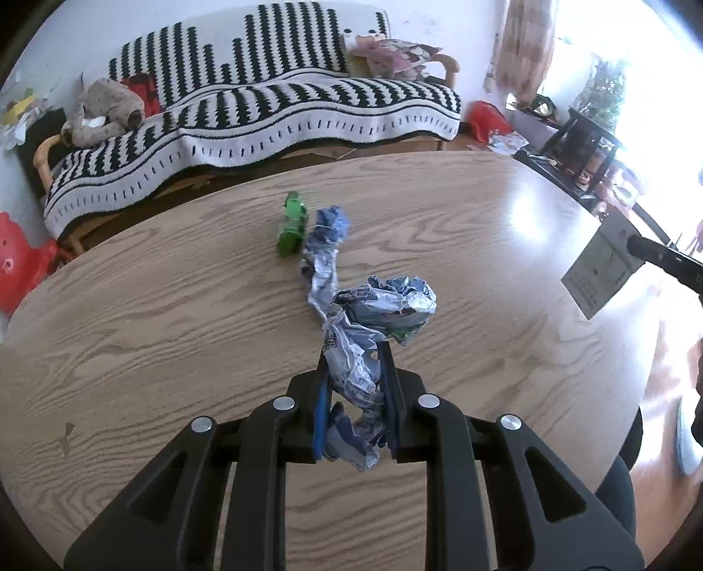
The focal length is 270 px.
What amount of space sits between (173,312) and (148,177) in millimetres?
676

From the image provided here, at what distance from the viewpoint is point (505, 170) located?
0.454 m

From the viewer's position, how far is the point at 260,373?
0.623 ft

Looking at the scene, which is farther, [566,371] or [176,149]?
[176,149]

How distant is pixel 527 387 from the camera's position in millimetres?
184

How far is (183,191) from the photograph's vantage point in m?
0.707

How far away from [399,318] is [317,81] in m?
1.053

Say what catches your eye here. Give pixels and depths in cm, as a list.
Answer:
- wooden table [154,316]: 21.2 cm
- green wrapper [292,224]: 24.9 cm
- long blue wrapper [323,259]: 23.2 cm
- crumpled blue-white wrapper [374,316]: 11.2 cm

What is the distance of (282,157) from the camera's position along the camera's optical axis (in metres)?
0.795

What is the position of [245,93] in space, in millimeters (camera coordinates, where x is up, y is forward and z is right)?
(665, 706, -369)

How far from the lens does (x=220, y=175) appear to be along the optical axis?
0.753 meters

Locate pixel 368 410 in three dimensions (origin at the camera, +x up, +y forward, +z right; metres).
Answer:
(-0.047, 0.094, 0.006)

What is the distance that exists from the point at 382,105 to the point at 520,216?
684 millimetres

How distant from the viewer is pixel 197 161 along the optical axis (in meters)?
0.627

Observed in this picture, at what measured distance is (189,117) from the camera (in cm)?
58.8

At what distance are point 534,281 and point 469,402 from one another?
0.175 metres

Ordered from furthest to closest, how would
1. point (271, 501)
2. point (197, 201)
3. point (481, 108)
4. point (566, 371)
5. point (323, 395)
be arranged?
point (481, 108) > point (197, 201) > point (566, 371) > point (323, 395) > point (271, 501)

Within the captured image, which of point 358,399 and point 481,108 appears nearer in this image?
point 358,399
